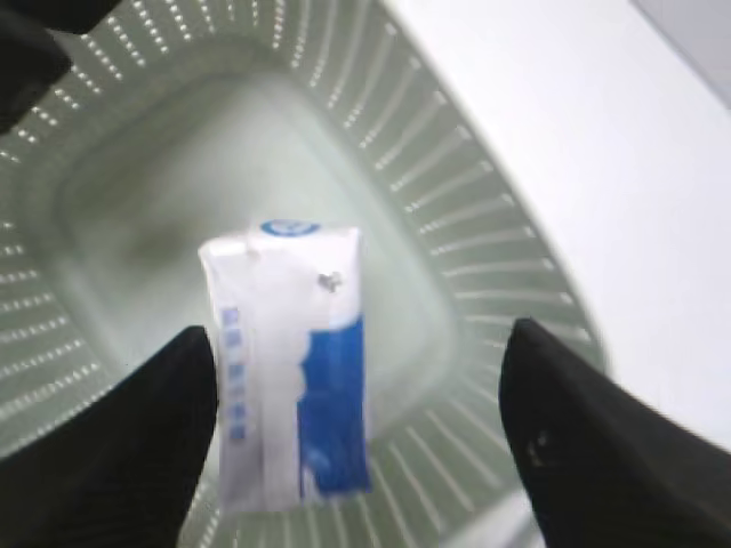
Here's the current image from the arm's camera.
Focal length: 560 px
The side of the gripper that the basket at (480, 263) is on is the right.
The gripper's remaining advance to be level with the basket at (480, 263) is 15 cm.
